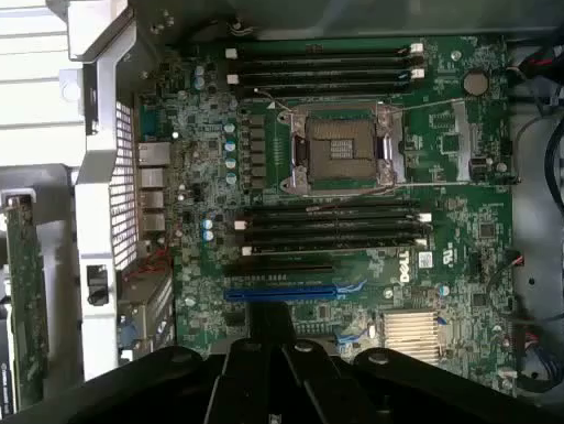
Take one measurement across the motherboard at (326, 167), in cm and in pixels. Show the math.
True size ≈ 24.6 cm
Endpoints: (326, 41), (326, 340)
Apparent size = 340 - 41 = 299 px
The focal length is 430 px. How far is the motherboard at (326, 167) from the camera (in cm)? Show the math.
Depth = focal length * true size / apparent size = 430 * 24.6 / 299 = 35.4 cm
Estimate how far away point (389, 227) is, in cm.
35.1
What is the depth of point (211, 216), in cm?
35.6
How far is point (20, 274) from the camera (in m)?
0.306
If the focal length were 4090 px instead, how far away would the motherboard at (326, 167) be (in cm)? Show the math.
Depth = focal length * true size / apparent size = 4090 * 24.6 / 299 = 336.5 cm
